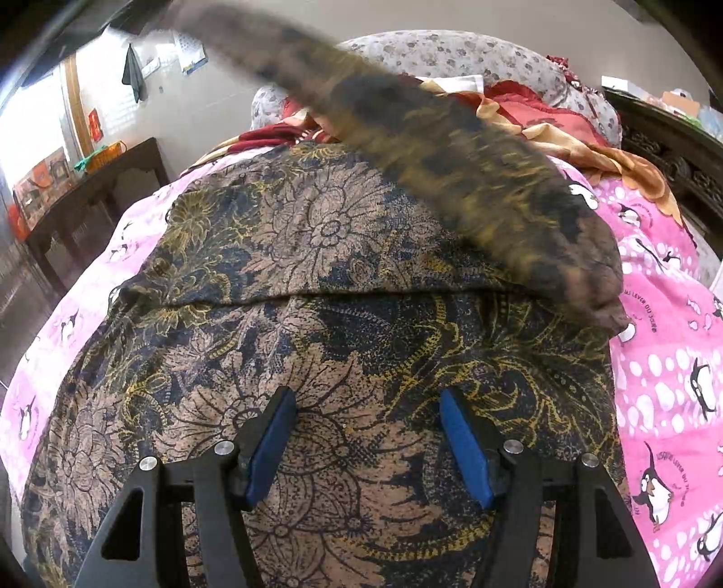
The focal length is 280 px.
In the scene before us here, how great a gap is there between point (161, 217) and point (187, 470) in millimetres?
391

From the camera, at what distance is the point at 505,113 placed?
28.3cm

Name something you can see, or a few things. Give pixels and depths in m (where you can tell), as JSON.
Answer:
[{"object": "garment", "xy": [326, 281], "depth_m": 0.160}, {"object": "pink penguin quilt", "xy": [668, 362]}]

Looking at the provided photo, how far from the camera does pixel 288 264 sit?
17.7cm

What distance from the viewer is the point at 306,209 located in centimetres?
20.4

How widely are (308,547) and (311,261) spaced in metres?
0.156

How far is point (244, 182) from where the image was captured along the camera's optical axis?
0.814ft

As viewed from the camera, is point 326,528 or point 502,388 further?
point 502,388

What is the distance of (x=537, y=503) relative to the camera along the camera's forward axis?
47 millimetres

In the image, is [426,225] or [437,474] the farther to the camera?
[426,225]

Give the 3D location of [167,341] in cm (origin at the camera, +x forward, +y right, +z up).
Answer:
(16.5, -14.1, -1.5)

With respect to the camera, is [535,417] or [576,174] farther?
[576,174]

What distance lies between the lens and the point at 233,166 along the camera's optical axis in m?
0.279

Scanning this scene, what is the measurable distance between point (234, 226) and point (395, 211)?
15.0 cm

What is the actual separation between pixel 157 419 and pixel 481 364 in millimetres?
179

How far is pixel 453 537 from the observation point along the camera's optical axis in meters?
0.075

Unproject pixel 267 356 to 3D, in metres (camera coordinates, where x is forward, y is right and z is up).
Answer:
(0.142, -0.051, -0.019)

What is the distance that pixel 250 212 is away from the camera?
0.229 metres
